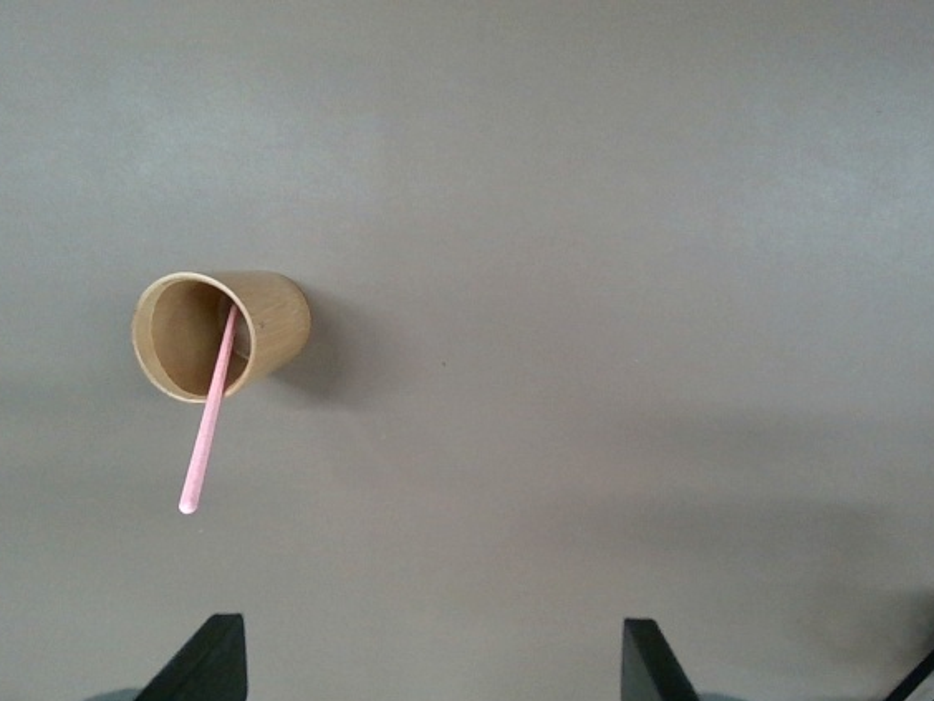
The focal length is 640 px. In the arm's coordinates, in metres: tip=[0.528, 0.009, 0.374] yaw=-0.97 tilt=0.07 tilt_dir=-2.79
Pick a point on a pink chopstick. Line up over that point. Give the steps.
Pink chopstick: pixel (204, 439)
Going straight down, the gripper lands at: (473, 387)
Offset right in the image ≈ -0.155 m
Offset up in the image ≈ -0.001 m
Image right, in the arm's axes = (cos(yaw), sin(yaw)) = (cos(-0.97), sin(-0.97)) = (0.565, -0.825)
Image up, in the arm's axes = (-sin(yaw), cos(yaw)) = (0.825, 0.565)
Move = offset right × image right + offset up × image up = -0.155 × (0.565, -0.825) + (-0.001) × (0.825, 0.565) = (-0.088, 0.127) m
Target = tip + move = (0.528, 0.009) + (-0.088, 0.127) = (0.440, 0.136) m
Length of the move = √((-0.088)² + 0.127²) = 0.155 m
Lined up to begin with (within 0.02 m)? 0.155 ≥ 0.02, so no
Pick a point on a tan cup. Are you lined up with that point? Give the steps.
Tan cup: pixel (178, 319)
Going straight down, the gripper lands at: (473, 387)
Offset right in the image ≈ -0.201 m
Offset up in the image ≈ 0.066 m
Image right, in the arm's axes = (cos(yaw), sin(yaw)) = (cos(-0.97), sin(-0.97)) = (0.565, -0.825)
Image up, in the arm's axes = (-sin(yaw), cos(yaw)) = (0.825, 0.565)
Move = offset right × image right + offset up × image up = -0.201 × (0.565, -0.825) + 0.066 × (0.825, 0.565) = (-0.059, 0.203) m
Target = tip + move = (0.528, 0.009) + (-0.059, 0.203) = (0.469, 0.212) m
Length of the move = √((-0.059)² + 0.203²) = 0.211 m
Lined up (within 0.02 m)? 0.211 ≥ 0.02, so no
